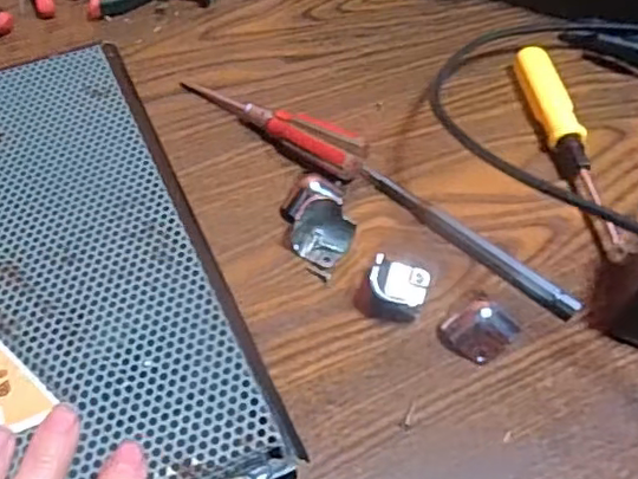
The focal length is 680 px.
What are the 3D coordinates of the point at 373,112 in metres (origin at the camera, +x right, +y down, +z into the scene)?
(0.034, -0.081, 0.448)

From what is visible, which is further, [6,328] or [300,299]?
[300,299]

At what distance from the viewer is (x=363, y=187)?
1.346 ft

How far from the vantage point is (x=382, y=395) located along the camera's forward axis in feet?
1.105

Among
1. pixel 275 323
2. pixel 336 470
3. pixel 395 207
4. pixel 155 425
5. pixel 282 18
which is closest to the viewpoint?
pixel 155 425

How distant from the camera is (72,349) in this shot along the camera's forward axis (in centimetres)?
22.4

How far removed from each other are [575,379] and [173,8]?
0.354 m

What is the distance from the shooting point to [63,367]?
0.219 m

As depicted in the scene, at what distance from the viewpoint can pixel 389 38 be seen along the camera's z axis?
0.489 m

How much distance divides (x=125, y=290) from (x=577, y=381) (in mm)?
226

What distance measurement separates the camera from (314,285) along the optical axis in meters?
0.369

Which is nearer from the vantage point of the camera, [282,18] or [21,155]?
[21,155]

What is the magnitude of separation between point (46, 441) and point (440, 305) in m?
0.227

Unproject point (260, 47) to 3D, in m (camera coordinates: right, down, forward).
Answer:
(-0.042, -0.135, 0.479)

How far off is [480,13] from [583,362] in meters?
0.266

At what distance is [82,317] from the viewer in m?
0.232

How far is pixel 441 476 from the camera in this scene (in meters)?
0.318

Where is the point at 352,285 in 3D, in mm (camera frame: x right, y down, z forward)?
(17, 24, 372)

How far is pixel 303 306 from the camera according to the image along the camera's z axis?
14.20 inches

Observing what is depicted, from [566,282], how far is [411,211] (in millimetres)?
87

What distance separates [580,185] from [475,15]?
0.161 m

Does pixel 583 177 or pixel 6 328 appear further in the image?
pixel 583 177

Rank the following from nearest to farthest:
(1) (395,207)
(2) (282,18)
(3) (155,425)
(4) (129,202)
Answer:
(3) (155,425), (4) (129,202), (1) (395,207), (2) (282,18)
